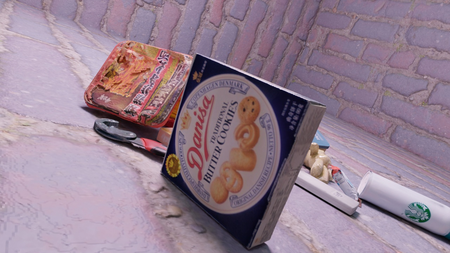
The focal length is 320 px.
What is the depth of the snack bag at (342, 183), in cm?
69.6
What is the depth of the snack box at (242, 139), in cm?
40.6
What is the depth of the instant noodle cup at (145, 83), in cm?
62.8
